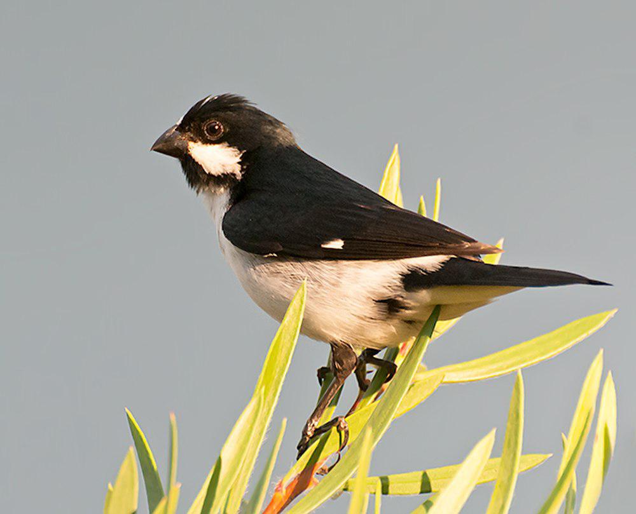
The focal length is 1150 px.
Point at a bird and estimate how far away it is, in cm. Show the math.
Location: (329, 243)
Endpoints: (163, 135), (446, 319)
Apparent size = sqrt((446 - 163)^2 + (319 - 135)^2) = 338 px
True size: about 8.5 cm
Depth = focal length * true size / apparent size = 1150 * 8.5 / 338 = 28.9 cm
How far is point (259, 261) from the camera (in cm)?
29.4
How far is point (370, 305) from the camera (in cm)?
27.9
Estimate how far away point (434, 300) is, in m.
0.27
